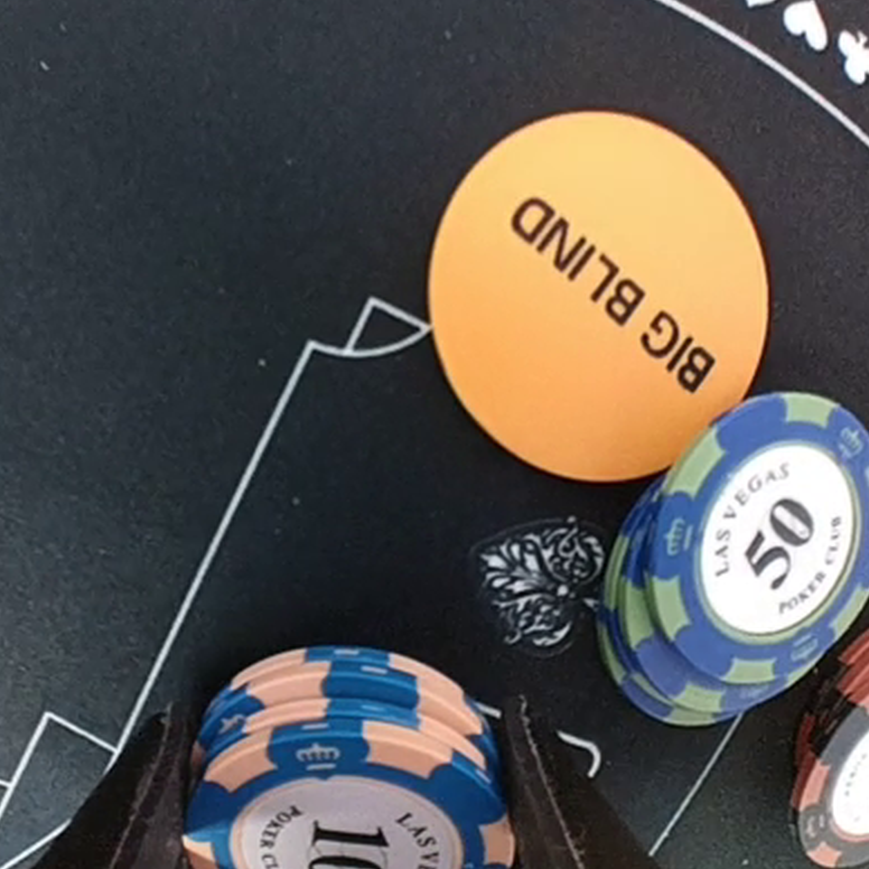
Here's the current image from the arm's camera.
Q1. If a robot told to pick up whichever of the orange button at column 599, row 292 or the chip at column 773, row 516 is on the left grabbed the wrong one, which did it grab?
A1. the chip

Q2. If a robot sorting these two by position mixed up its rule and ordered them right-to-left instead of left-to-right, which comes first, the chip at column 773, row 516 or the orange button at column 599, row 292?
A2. the chip

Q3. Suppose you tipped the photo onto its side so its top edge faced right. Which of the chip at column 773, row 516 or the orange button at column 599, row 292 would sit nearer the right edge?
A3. the orange button

